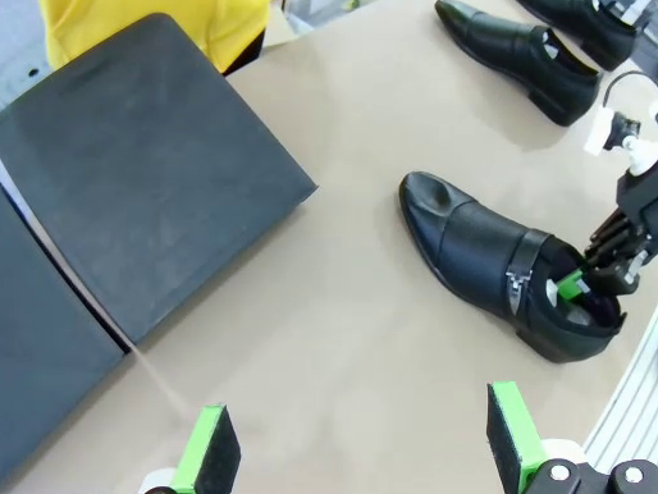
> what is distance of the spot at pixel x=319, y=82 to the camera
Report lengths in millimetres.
558 millimetres
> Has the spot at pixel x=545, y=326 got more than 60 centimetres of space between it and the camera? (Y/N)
N
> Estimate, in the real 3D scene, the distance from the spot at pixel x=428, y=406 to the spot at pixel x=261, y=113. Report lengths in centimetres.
37.0 centimetres
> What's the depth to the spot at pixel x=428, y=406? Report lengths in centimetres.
42.4 centimetres
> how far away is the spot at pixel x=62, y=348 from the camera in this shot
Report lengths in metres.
0.326 metres
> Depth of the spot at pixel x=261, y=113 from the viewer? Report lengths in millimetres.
525 millimetres
